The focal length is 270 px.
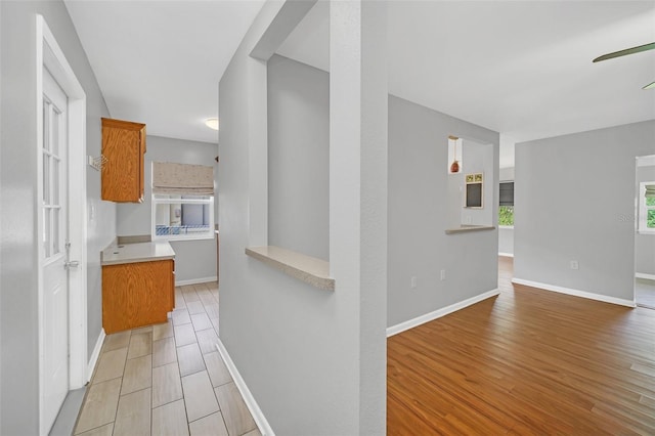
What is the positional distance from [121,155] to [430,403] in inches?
145

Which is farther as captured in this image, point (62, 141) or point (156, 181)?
point (156, 181)

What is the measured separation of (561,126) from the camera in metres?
4.00

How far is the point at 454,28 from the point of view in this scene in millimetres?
1849

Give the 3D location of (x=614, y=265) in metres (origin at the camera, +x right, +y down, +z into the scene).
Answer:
(4.18, 0.69, 3.96)

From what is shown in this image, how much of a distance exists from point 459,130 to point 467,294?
2.26m

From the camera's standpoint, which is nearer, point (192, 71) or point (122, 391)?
point (122, 391)

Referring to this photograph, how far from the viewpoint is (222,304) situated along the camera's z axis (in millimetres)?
2496

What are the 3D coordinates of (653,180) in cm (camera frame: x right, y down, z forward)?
(576, -66, 480)

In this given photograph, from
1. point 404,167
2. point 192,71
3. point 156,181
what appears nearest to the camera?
point 192,71

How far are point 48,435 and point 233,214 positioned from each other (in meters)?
1.64

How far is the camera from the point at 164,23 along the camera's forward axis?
182cm

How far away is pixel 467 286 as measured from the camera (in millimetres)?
3775

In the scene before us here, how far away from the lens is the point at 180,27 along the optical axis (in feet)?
6.12

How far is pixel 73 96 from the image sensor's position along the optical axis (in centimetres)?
197

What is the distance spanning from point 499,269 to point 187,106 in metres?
6.88

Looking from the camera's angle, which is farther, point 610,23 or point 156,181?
point 156,181

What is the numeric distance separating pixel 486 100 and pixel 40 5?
363cm

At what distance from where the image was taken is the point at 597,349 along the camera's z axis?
2633 millimetres

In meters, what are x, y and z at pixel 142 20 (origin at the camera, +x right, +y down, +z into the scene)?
(-1.22, -1.30, 1.80)

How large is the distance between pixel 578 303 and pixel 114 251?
642 cm

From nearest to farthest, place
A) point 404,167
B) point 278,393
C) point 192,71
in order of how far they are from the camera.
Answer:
1. point 278,393
2. point 192,71
3. point 404,167

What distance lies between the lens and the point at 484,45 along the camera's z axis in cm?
206
